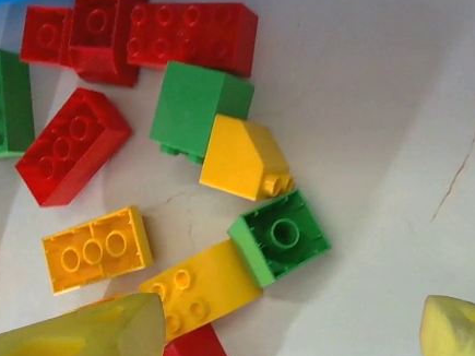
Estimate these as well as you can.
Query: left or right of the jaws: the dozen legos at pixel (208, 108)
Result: left
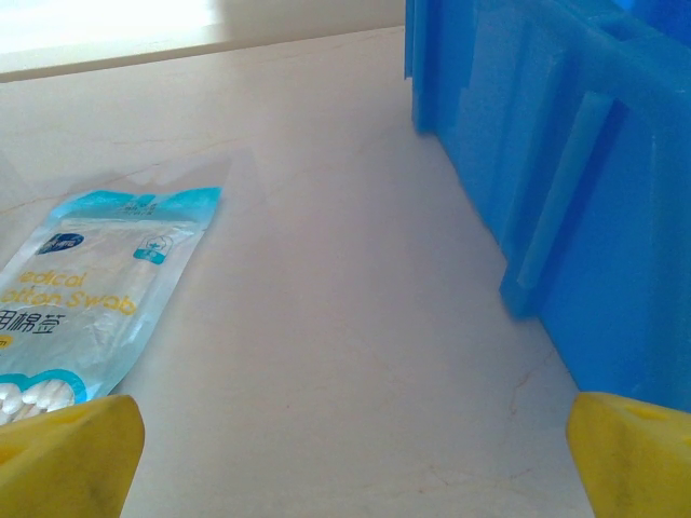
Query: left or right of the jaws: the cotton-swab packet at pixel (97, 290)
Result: left
